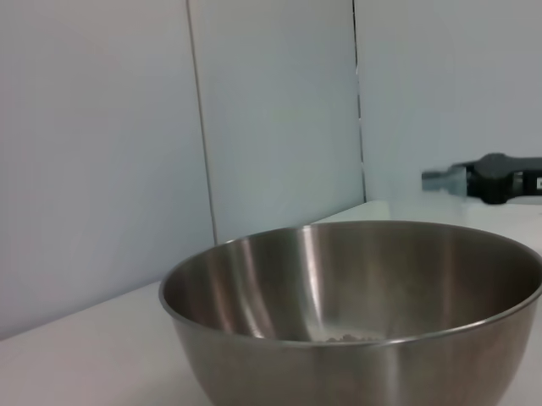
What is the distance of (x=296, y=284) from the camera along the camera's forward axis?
40.6 cm

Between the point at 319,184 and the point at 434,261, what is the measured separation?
52.3 centimetres

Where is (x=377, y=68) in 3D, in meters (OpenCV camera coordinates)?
(0.203, -0.247, 0.939)

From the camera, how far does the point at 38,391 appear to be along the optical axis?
38.1 cm

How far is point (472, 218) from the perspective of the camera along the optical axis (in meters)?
0.780

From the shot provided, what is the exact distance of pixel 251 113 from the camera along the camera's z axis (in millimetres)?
746

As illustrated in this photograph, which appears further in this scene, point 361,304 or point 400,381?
point 361,304

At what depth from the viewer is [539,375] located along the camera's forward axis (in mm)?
337

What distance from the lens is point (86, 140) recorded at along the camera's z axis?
551mm

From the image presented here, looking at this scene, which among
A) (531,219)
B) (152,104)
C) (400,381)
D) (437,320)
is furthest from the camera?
(531,219)

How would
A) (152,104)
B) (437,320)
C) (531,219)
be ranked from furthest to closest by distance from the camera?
(531,219)
(152,104)
(437,320)

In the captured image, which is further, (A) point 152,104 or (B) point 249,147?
(B) point 249,147

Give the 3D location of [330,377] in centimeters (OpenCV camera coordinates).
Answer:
(2.7, 7.2, 21.5)

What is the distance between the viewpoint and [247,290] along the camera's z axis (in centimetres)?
38.6

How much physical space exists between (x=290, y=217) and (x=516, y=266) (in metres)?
0.539

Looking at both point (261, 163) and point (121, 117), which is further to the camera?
point (261, 163)

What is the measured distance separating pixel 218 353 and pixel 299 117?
639 millimetres

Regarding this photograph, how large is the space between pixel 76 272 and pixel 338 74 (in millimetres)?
577

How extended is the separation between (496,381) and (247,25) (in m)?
0.611

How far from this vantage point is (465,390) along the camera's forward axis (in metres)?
0.226

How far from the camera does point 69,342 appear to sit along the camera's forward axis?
18.21 inches

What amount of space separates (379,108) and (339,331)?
64.0cm

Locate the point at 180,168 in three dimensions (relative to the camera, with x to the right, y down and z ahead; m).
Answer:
(-0.107, -0.046, 0.652)
